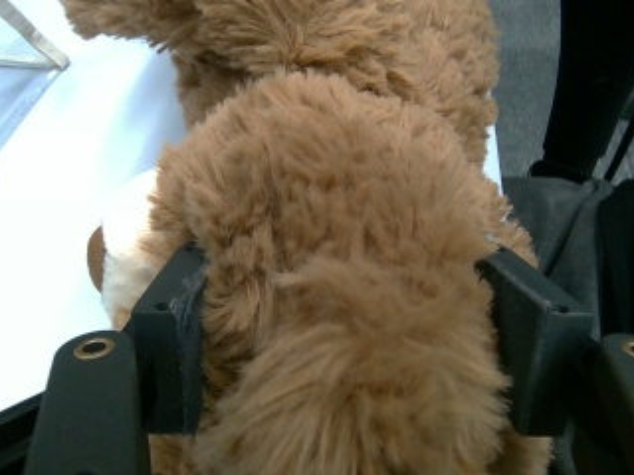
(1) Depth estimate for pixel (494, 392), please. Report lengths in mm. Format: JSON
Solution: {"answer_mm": 78}
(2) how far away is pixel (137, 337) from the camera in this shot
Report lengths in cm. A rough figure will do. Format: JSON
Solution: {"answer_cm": 7}
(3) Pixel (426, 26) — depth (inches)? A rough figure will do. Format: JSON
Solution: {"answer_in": 6}
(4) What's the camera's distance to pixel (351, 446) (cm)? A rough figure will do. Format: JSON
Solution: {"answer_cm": 7}
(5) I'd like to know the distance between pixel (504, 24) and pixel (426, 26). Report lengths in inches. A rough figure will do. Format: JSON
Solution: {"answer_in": 58}
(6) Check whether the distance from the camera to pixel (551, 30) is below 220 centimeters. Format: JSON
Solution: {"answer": true}
